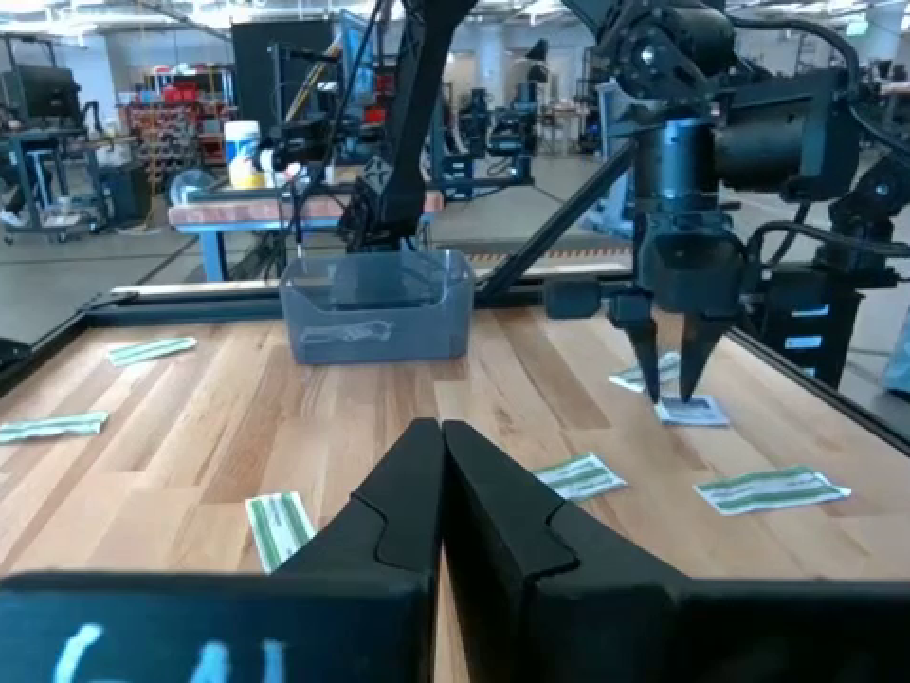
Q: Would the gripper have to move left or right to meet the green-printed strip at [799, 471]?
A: Right.
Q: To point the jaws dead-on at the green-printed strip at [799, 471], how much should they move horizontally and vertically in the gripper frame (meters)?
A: Right: 0.268 m, down: 0.166 m.
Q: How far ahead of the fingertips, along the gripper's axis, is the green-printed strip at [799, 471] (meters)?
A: 0.268 m.
